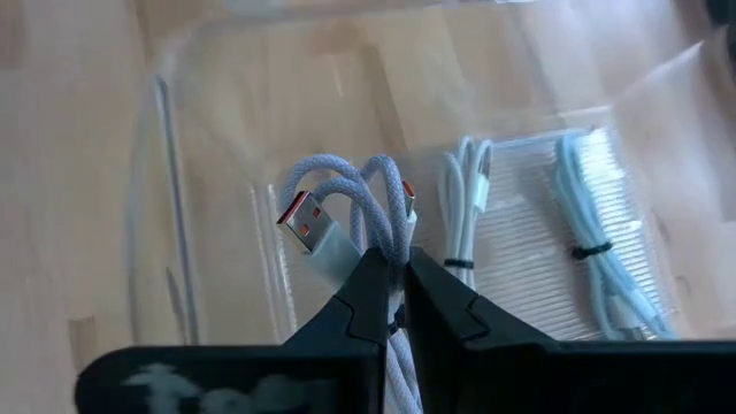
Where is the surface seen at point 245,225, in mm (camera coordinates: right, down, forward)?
(-58, 10, 182)

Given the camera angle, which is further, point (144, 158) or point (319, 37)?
point (319, 37)

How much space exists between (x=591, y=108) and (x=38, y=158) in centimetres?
29.3

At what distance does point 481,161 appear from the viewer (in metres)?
0.189

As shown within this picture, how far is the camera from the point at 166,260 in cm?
17.5

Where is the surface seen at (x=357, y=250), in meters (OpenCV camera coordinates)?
(-0.003, 0.013, 0.114)

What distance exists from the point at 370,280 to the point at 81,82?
0.621 feet

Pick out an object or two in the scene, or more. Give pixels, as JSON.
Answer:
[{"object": "USB cable", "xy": [351, 230]}]

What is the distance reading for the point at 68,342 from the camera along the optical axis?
0.163 meters

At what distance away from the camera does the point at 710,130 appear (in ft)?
0.753

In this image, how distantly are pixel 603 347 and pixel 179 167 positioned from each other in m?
0.188

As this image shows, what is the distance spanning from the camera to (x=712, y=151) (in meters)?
0.227

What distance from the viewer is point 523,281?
0.643 feet

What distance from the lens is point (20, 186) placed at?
0.172m

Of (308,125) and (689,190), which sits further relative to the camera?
(689,190)

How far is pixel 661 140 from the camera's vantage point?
0.733 feet

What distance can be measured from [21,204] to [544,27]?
293 millimetres
